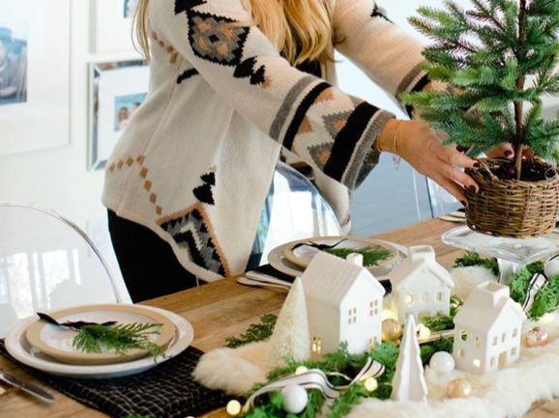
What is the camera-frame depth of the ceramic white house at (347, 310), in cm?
149.9
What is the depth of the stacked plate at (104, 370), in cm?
156.1
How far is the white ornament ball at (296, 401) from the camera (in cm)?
129.6
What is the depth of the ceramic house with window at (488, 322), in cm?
148.8
